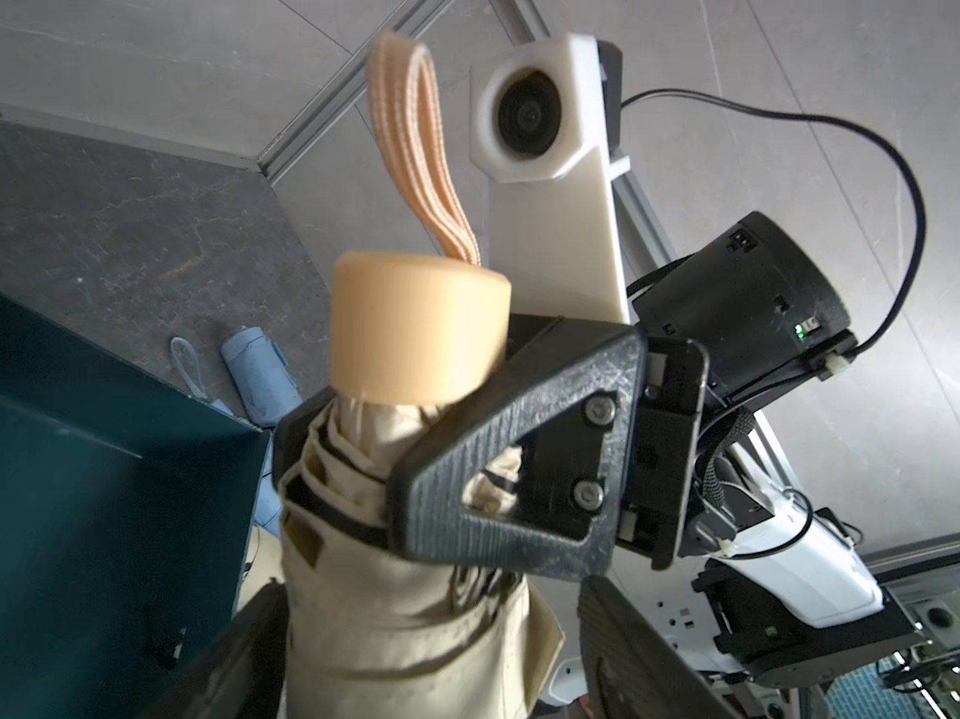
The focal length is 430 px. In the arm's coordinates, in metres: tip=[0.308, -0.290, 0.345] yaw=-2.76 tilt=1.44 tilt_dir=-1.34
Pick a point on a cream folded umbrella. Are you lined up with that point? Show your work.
Cream folded umbrella: at (406, 649)
Going straight down, the gripper lands at: (434, 607)
Offset right in the picture ~ -0.016 m
Offset up in the picture ~ -0.014 m
Picture right, in the arm's axes = (cos(yaw), sin(yaw)) = (cos(-2.76), sin(-2.76)) = (-0.928, -0.372)
Picture up, in the arm's axes = (-sin(yaw), cos(yaw)) = (0.372, -0.928)
Move = offset right * picture right + offset up * picture up = -0.016 * (-0.928, -0.372) + (-0.014) * (0.372, -0.928) = (0.010, 0.019) m
New position = tip + move = (0.308, -0.290) + (0.010, 0.019) = (0.318, -0.271) m
Length of the move = sqrt(0.010**2 + 0.019**2) = 0.021 m
Lined up (within 0.02 m)? 0.021 >= 0.02, so no
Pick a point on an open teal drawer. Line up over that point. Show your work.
Open teal drawer: at (22, 530)
Going straight down, the gripper lands at: (434, 607)
Offset right in the picture ~ -0.062 m
Offset up in the picture ~ 0.057 m
Picture right, in the arm's axes = (cos(yaw), sin(yaw)) = (cos(-2.76), sin(-2.76)) = (-0.928, -0.372)
Picture up, in the arm's axes = (-sin(yaw), cos(yaw)) = (0.372, -0.928)
Move = offset right * picture right + offset up * picture up = -0.062 * (-0.928, -0.372) + 0.057 * (0.372, -0.928) = (0.079, -0.030) m
New position = tip + move = (0.308, -0.290) + (0.079, -0.030) = (0.387, -0.320) m
Length of the move = sqrt(0.079**2 + (-0.030)**2) = 0.085 m
Lined up to begin with (within 0.02 m)? 0.085 >= 0.02, so no
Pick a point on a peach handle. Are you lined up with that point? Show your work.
Peach handle: at (417, 332)
Going straight down, the gripper lands at: (434, 607)
Offset right in the picture ~ -0.047 m
Offset up in the picture ~ 0.015 m
Picture right, in the arm's axes = (cos(yaw), sin(yaw)) = (cos(-2.76), sin(-2.76)) = (-0.928, -0.372)
Picture up, in the arm's axes = (-sin(yaw), cos(yaw)) = (0.372, -0.928)
Move = offset right * picture right + offset up * picture up = -0.047 * (-0.928, -0.372) + 0.015 * (0.372, -0.928) = (0.049, 0.004) m
New position = tip + move = (0.308, -0.290) + (0.049, 0.004) = (0.357, -0.286) m
Length of the move = sqrt(0.049**2 + 0.004**2) = 0.049 m
Lined up (within 0.02 m)? 0.049 >= 0.02, so no
